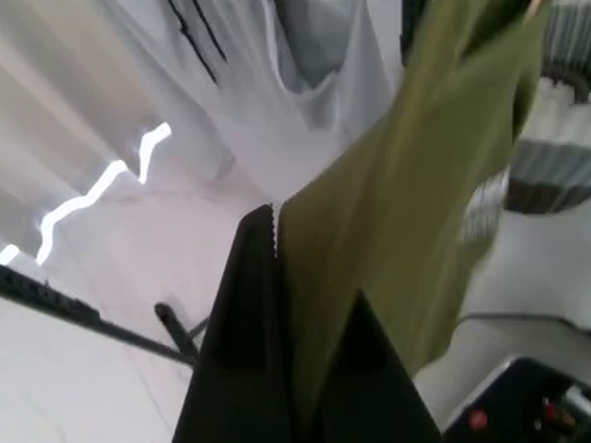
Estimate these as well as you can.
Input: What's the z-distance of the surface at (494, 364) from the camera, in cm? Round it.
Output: The depth is 84 cm.
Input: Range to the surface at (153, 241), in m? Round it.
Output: I'd say 1.37 m.
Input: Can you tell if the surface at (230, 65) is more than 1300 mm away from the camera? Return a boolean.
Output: False
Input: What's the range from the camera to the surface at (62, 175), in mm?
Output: It's about 1377 mm away.
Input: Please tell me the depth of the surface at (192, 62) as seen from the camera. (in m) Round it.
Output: It's 0.55 m away.
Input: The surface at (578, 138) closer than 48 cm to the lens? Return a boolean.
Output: False
